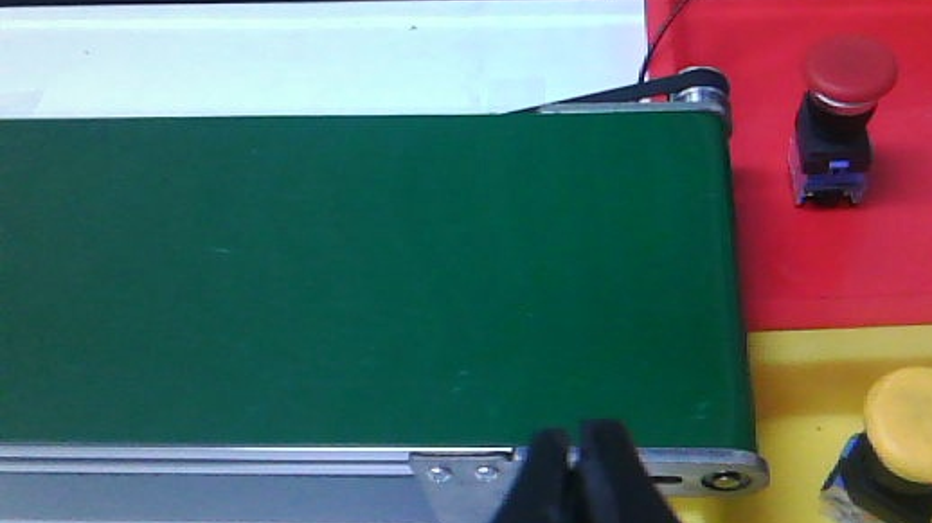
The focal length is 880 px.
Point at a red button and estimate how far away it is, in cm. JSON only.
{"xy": [853, 69], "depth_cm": 35.8}
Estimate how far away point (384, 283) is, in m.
0.321
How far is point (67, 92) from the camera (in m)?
0.495
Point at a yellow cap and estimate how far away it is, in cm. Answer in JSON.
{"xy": [925, 423], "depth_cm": 26.7}
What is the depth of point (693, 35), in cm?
49.1
